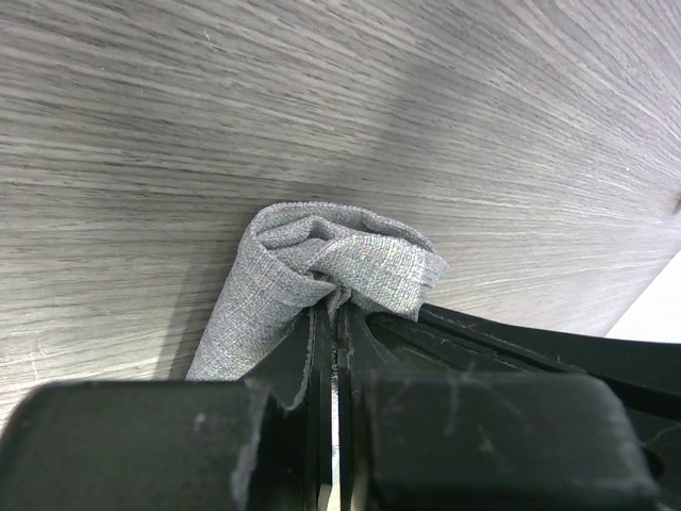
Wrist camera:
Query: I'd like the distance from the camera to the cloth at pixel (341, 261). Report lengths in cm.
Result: About 12.6 cm.
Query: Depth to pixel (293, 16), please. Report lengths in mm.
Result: About 96 mm.
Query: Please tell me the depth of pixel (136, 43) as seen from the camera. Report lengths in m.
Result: About 0.082 m.
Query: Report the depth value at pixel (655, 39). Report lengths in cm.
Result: About 19.6 cm.
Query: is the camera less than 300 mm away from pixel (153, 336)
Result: Yep.
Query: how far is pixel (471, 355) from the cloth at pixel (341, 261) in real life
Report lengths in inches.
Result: About 1.8 in.
